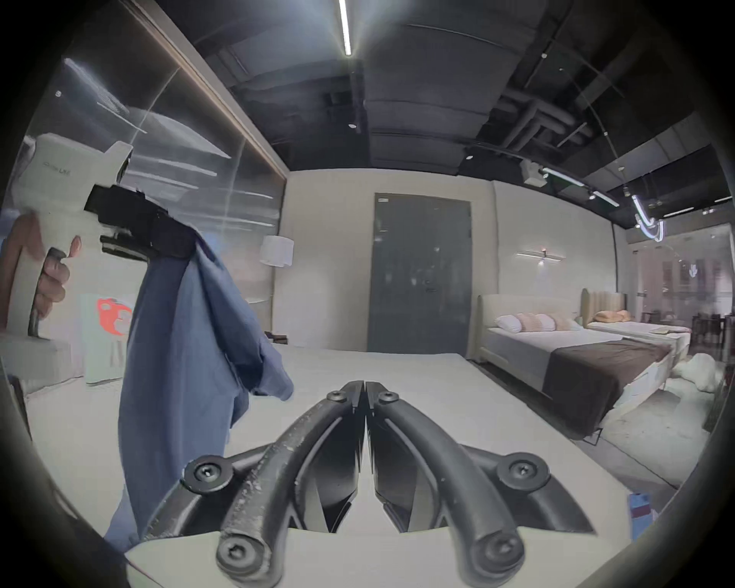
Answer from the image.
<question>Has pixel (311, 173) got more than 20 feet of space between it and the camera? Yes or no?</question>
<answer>no</answer>
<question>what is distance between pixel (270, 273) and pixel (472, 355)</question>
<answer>10.1 feet</answer>
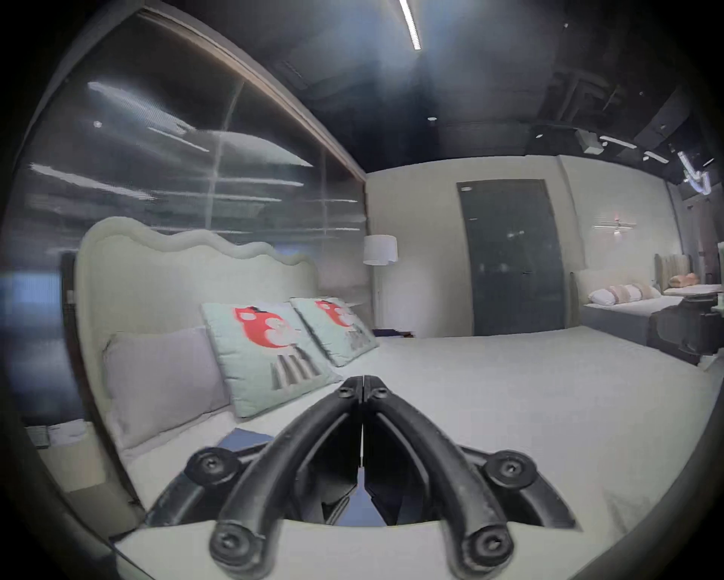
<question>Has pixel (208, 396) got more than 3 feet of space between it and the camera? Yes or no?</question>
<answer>no</answer>
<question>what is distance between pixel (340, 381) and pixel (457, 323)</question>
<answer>7.8 feet</answer>
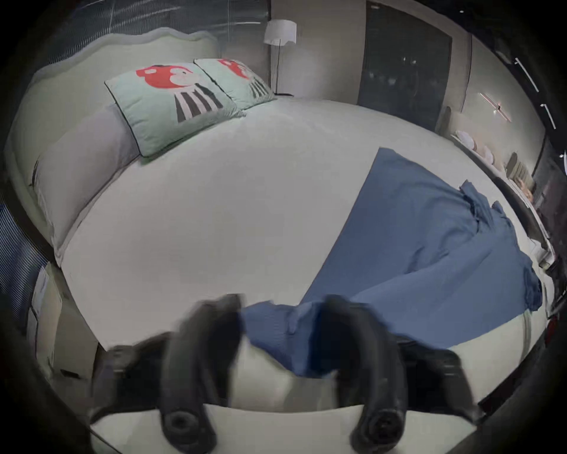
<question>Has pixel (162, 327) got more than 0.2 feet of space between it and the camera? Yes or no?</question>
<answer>yes</answer>
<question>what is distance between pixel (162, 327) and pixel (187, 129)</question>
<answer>1.6 feet</answer>
